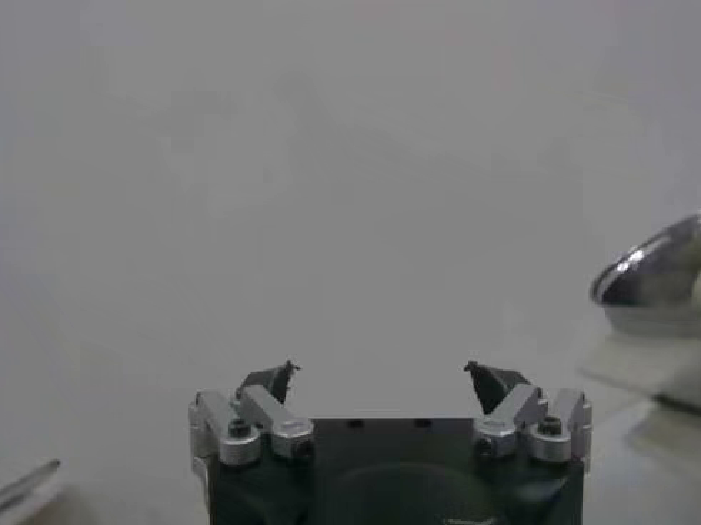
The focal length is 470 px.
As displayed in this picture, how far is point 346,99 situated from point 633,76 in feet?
1.10

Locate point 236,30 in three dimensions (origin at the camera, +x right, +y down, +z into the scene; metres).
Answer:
(-0.136, -0.276, 0.560)

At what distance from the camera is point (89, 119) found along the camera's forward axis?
1.902 feet

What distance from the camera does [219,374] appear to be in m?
0.60

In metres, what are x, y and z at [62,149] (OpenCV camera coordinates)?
(-0.359, -0.141, 0.585)

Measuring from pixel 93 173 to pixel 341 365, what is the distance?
0.39 m

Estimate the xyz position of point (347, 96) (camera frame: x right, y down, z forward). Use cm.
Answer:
(-0.3, -19.8, 56.0)

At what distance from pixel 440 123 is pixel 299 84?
175 millimetres

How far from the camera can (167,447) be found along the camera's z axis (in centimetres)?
60.9

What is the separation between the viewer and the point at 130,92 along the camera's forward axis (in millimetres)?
574

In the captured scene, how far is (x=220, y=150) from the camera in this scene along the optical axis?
57.4cm

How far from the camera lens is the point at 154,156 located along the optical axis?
1.902 feet

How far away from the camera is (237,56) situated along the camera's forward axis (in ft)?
1.85

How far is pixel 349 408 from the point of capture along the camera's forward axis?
1.936ft

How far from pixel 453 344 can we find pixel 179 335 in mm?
344

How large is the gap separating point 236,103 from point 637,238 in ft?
1.66

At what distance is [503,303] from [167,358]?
0.43 metres

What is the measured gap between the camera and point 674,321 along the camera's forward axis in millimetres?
259
